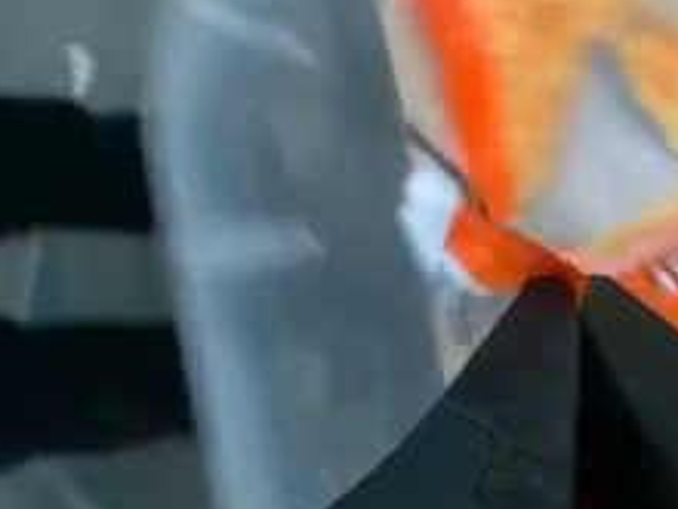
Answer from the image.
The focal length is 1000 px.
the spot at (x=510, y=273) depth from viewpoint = 115 mm
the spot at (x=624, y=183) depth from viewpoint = 119 mm
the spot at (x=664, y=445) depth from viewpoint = 68 mm
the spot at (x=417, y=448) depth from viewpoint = 69 mm
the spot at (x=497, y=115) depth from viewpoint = 121 mm
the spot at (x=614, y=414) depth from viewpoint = 79 mm
